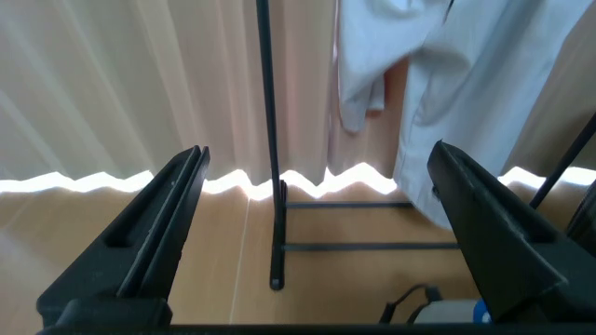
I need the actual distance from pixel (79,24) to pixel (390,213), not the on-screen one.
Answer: About 105.9cm
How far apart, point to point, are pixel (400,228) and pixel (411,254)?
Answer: About 9.5cm
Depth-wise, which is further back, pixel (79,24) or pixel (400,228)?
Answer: Pixel (400,228)
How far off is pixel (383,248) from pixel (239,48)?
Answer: About 71.5cm
